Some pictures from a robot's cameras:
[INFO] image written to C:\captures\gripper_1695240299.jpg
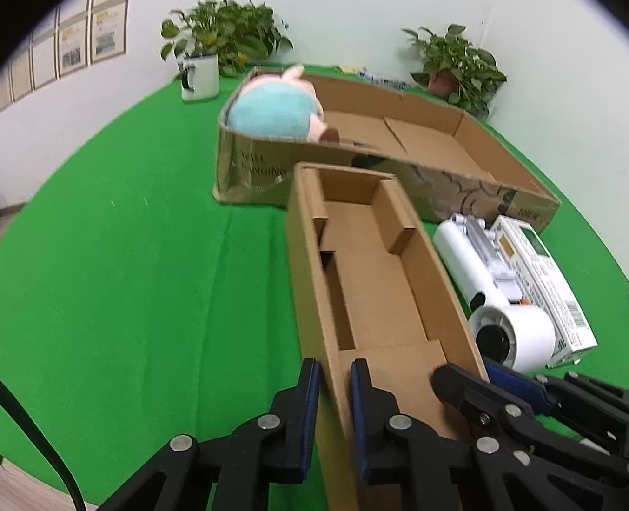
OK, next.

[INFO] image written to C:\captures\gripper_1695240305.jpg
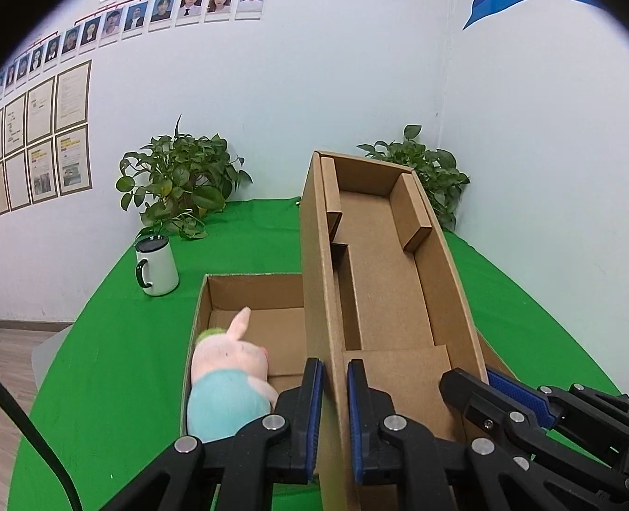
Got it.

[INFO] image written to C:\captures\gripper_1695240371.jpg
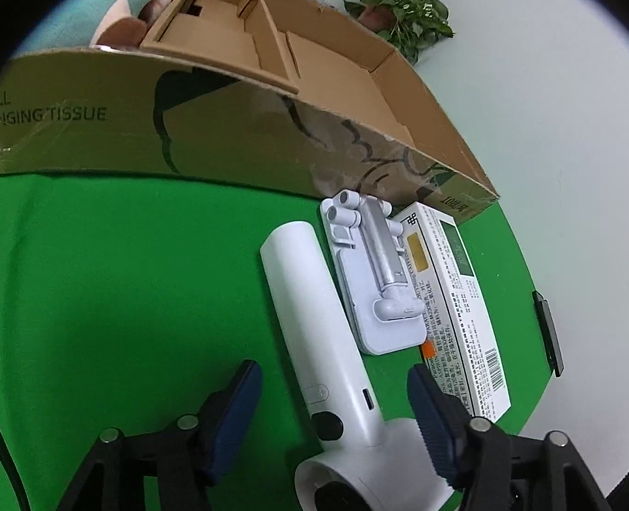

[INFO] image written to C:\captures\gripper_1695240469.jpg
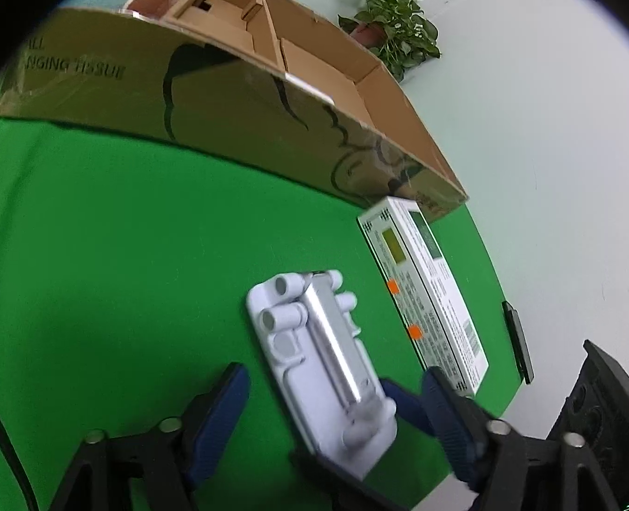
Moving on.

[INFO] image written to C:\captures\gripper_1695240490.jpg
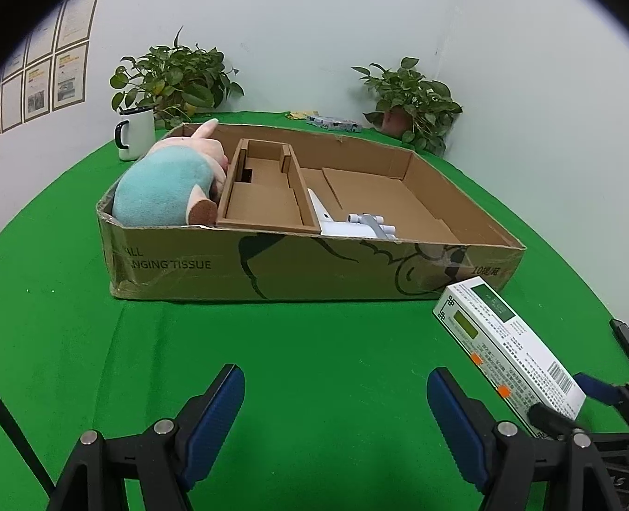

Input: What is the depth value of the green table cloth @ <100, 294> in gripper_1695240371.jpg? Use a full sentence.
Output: From the lens, the green table cloth @ <100, 294> in gripper_1695240371.jpg is about 9.9cm away.
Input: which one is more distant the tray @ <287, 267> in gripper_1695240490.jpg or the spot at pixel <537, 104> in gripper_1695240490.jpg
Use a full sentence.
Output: Of the tray @ <287, 267> in gripper_1695240490.jpg and the spot at pixel <537, 104> in gripper_1695240490.jpg, the one farther from the camera is the spot at pixel <537, 104> in gripper_1695240490.jpg.
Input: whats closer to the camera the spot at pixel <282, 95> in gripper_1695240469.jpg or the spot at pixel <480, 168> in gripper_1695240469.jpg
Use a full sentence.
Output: Measured from the camera, the closer of the spot at pixel <282, 95> in gripper_1695240469.jpg and the spot at pixel <480, 168> in gripper_1695240469.jpg is the spot at pixel <282, 95> in gripper_1695240469.jpg.
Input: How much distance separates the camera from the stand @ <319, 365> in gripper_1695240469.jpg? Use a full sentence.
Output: The z-distance from the camera to the stand @ <319, 365> in gripper_1695240469.jpg is 13.1cm.
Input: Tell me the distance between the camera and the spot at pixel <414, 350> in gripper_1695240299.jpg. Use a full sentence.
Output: From where the picture was taken, the spot at pixel <414, 350> in gripper_1695240299.jpg is about 14.2cm away.
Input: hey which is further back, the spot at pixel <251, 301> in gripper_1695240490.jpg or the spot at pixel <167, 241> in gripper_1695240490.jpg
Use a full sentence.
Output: Out of the spot at pixel <251, 301> in gripper_1695240490.jpg and the spot at pixel <167, 241> in gripper_1695240490.jpg, the one further from the camera is the spot at pixel <251, 301> in gripper_1695240490.jpg.
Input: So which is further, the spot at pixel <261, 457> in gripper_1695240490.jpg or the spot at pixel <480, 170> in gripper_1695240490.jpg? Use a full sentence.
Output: In terms of distance to the camera, between the spot at pixel <261, 457> in gripper_1695240490.jpg and the spot at pixel <480, 170> in gripper_1695240490.jpg the larger belongs to the spot at pixel <480, 170> in gripper_1695240490.jpg.
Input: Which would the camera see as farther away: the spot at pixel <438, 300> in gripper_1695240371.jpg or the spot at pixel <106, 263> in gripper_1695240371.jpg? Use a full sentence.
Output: For the spot at pixel <438, 300> in gripper_1695240371.jpg versus the spot at pixel <106, 263> in gripper_1695240371.jpg, the deeper object is the spot at pixel <438, 300> in gripper_1695240371.jpg.
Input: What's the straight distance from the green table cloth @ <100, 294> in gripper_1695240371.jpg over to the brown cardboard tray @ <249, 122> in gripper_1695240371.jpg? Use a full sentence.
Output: Measured point to point, the green table cloth @ <100, 294> in gripper_1695240371.jpg and the brown cardboard tray @ <249, 122> in gripper_1695240371.jpg are 10.3cm apart.
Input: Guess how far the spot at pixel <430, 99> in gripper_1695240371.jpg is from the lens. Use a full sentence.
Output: The spot at pixel <430, 99> in gripper_1695240371.jpg has a depth from the camera of 34.1cm.
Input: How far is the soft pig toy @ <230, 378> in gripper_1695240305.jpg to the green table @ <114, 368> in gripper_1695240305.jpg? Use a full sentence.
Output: The direct distance between the soft pig toy @ <230, 378> in gripper_1695240305.jpg and the green table @ <114, 368> in gripper_1695240305.jpg works out to 27.9cm.
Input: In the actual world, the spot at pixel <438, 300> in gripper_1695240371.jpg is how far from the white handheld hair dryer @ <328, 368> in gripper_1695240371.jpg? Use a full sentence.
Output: The vector from the spot at pixel <438, 300> in gripper_1695240371.jpg to the white handheld hair dryer @ <328, 368> in gripper_1695240371.jpg has a length of 11.4cm.
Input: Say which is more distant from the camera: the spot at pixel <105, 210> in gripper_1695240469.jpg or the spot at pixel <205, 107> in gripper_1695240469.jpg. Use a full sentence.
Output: Comparing how far the spot at pixel <105, 210> in gripper_1695240469.jpg and the spot at pixel <205, 107> in gripper_1695240469.jpg are from the camera, the farther is the spot at pixel <205, 107> in gripper_1695240469.jpg.
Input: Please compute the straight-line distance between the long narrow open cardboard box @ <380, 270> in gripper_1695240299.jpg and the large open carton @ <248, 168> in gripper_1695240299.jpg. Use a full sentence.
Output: A string stretched from the long narrow open cardboard box @ <380, 270> in gripper_1695240299.jpg to the large open carton @ <248, 168> in gripper_1695240299.jpg would measure 14.7cm.
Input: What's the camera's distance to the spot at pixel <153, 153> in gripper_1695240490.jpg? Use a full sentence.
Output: The depth of the spot at pixel <153, 153> in gripper_1695240490.jpg is 22.4cm.
